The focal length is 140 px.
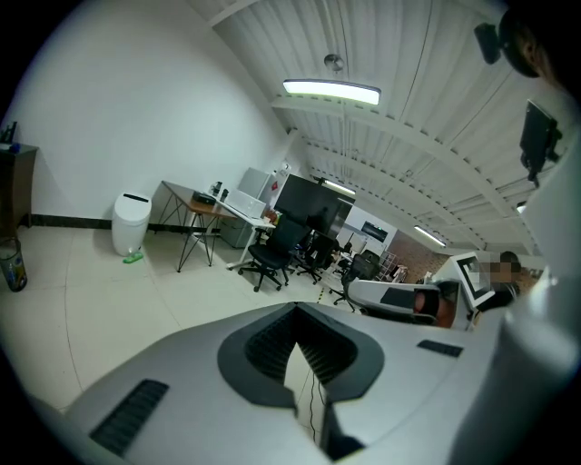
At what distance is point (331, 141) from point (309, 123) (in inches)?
24.83

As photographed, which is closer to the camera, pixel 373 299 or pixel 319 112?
pixel 373 299

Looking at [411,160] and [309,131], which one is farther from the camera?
[309,131]

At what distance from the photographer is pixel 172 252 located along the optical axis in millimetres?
1375

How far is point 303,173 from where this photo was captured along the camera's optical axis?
4404 millimetres

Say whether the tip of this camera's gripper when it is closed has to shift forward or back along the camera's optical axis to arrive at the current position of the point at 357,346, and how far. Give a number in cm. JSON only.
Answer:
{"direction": "back", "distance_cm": 5.2}

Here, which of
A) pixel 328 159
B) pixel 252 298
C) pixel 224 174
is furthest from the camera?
pixel 328 159

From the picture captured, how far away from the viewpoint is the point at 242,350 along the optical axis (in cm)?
5.6

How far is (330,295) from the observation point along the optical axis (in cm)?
253.1

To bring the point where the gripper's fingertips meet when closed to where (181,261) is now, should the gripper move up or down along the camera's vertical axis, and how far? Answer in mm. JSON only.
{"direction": "down", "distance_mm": 221}

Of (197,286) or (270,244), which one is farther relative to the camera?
(270,244)

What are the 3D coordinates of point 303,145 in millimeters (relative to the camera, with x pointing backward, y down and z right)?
(-3211, -2317, 278)

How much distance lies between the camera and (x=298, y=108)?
1.81 metres

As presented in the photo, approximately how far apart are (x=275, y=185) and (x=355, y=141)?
5.823ft

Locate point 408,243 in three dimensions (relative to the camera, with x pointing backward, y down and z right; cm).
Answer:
(-518.9, 40.6, 521.4)

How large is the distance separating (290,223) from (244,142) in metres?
1.65

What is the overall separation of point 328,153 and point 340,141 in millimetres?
642

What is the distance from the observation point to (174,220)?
167.1 centimetres

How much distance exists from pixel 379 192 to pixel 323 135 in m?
2.41

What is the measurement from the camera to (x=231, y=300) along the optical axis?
4.281 ft

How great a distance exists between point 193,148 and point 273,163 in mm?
1749

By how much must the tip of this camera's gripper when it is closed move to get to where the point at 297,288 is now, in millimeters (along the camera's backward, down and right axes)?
(-2126, 849, 66)

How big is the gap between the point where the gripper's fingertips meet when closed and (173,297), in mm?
1402

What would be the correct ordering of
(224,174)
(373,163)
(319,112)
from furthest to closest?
(373,163), (224,174), (319,112)

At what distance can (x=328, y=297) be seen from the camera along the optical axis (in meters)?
2.40

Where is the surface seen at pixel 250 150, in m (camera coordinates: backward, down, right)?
(-2.240, -1.554, -0.785)

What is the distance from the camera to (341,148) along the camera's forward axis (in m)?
2.69
